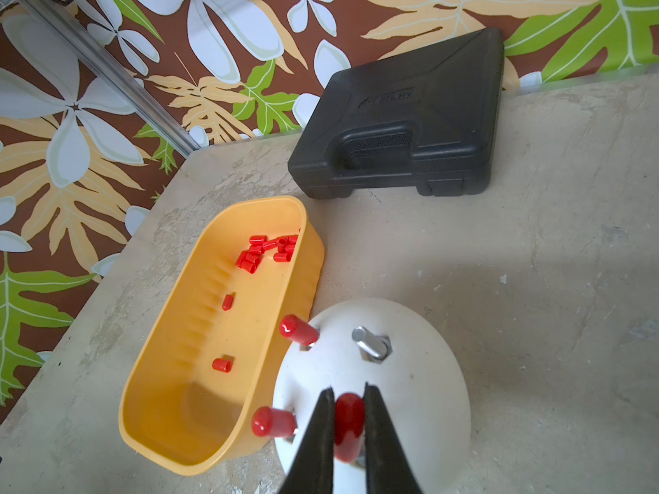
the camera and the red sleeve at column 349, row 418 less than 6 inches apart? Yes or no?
Yes.
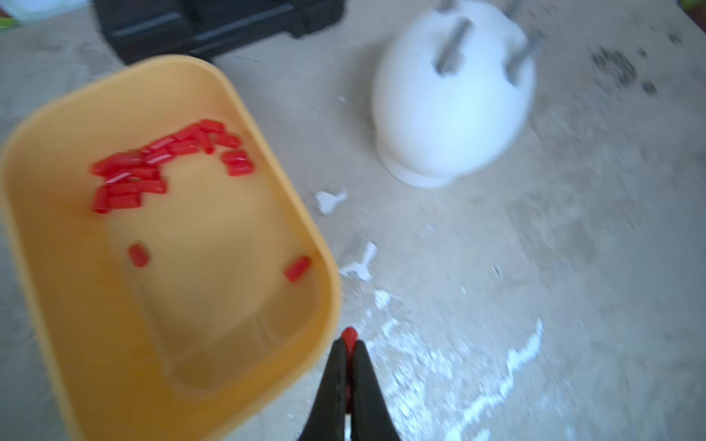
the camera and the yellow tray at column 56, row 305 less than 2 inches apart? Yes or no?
No.
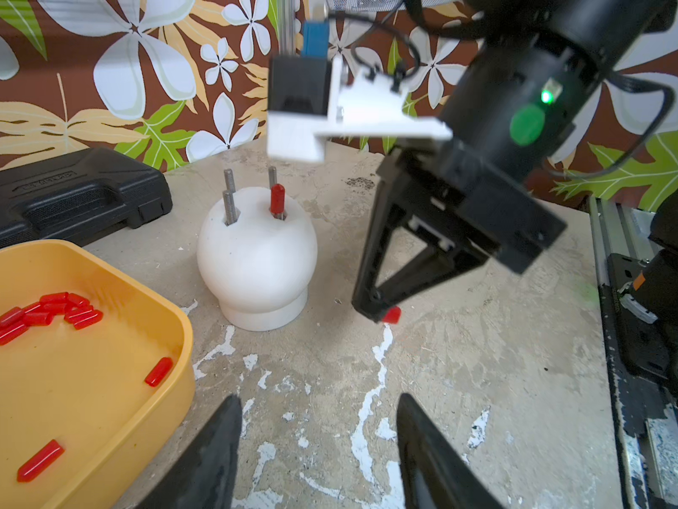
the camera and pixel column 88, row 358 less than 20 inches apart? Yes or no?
Yes.
